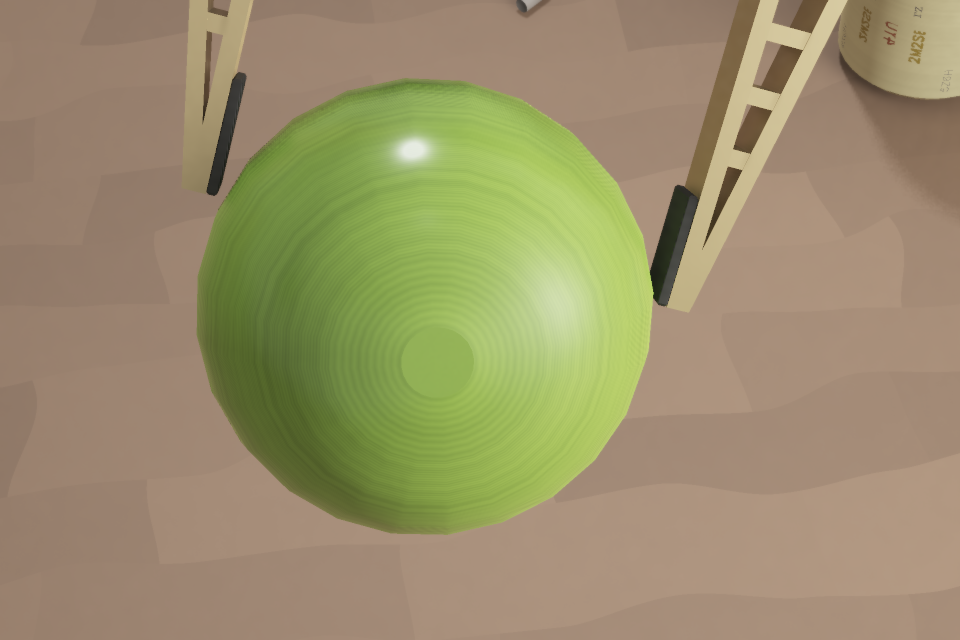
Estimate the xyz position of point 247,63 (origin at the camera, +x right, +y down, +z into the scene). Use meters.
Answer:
(-0.098, -0.108, 0.696)

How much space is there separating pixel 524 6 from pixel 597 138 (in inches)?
3.49

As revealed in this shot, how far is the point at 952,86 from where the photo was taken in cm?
64.9

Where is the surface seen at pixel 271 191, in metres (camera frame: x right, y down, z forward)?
(-0.034, -0.021, 0.272)

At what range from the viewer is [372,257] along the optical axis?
26.0cm

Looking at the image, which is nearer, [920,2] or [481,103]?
[481,103]

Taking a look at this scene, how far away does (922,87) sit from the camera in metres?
0.650

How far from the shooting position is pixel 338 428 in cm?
26.7

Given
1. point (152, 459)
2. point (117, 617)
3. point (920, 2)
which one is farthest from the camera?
point (920, 2)

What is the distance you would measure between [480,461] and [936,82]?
1.421ft

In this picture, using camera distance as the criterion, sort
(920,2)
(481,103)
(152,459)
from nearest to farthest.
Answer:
(481,103) < (152,459) < (920,2)

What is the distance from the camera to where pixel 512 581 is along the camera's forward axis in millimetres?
524

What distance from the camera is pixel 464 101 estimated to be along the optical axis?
27.8 cm

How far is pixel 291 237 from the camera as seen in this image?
0.265 m

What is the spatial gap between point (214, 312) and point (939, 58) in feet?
1.428

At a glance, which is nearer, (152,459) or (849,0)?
(152,459)

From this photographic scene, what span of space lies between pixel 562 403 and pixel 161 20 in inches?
19.45

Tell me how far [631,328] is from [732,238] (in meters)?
0.347

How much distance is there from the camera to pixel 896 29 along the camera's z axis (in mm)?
635

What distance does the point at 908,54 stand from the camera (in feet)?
2.099

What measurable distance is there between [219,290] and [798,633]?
28.9 centimetres

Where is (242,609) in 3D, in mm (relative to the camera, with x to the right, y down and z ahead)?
(-75, 92, 521)
